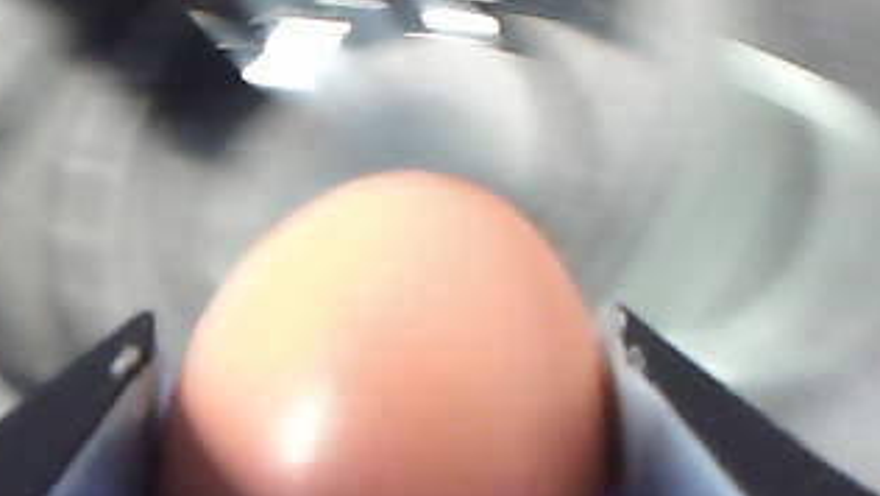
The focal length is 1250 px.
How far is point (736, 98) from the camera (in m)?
0.260
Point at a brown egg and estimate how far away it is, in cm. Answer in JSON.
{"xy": [388, 424], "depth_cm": 10.1}
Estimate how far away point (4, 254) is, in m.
0.370
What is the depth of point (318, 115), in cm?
42.7
